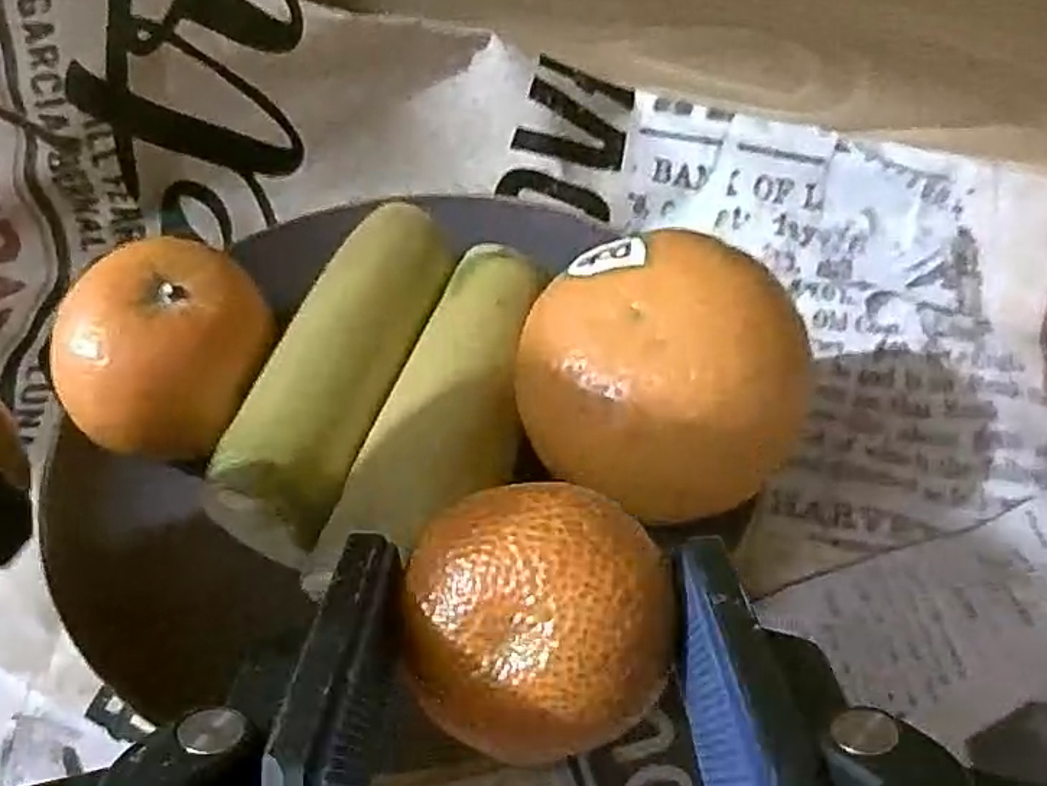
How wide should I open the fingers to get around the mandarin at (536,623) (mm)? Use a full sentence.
The width of the mandarin at (536,623) is 34 mm.
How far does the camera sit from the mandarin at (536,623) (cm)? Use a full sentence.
In this image, the depth of the mandarin at (536,623) is roughly 10.0 cm.
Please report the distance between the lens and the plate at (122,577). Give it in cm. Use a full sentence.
Looking through the camera, the plate at (122,577) is about 20.7 cm away.
